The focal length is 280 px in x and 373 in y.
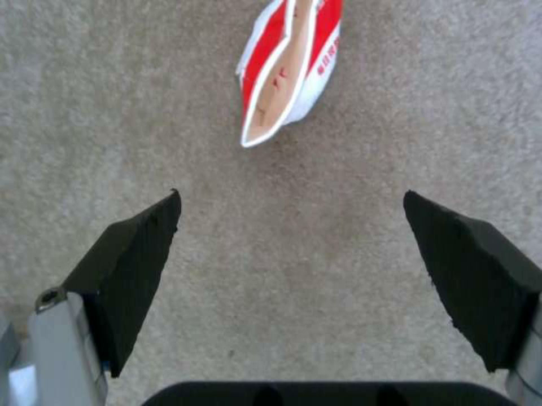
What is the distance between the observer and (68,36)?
27.4 centimetres

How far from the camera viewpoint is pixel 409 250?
27.7 cm

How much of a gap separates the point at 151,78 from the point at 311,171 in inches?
6.96

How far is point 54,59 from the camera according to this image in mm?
275

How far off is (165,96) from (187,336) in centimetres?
18.7

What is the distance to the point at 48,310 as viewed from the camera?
0.211ft

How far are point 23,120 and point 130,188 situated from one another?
4.71 inches

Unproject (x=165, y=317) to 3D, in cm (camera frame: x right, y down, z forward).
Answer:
(-10.9, 8.9, 28.2)

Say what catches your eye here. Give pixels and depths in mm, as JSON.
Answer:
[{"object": "flattened red-white paper cup", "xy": [291, 67], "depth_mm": 173}]

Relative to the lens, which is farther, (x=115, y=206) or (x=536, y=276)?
(x=115, y=206)

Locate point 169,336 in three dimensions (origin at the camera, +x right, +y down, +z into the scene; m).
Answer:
(-0.105, 0.104, 0.282)

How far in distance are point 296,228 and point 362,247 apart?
2.69 inches

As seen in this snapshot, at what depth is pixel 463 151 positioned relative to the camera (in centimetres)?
27.1

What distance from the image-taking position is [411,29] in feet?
0.878

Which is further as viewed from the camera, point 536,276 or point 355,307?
point 355,307

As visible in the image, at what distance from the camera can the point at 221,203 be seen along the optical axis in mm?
279

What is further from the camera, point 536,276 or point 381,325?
point 381,325

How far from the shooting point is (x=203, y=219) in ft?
0.918
